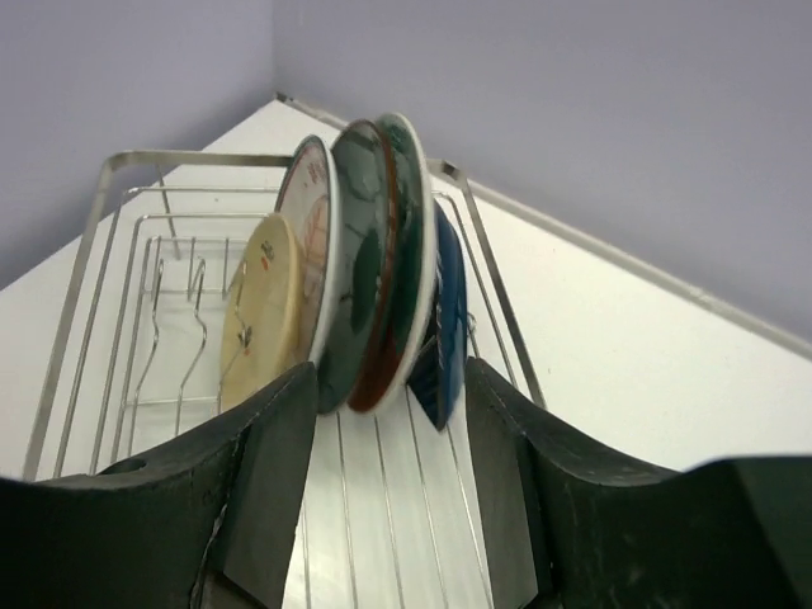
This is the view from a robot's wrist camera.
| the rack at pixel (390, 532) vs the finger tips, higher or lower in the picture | Lower |
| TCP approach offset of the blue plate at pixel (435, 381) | 3.7 in |
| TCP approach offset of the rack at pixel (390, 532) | 1.1 in |
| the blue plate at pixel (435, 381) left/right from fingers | Right: 0.9 in |
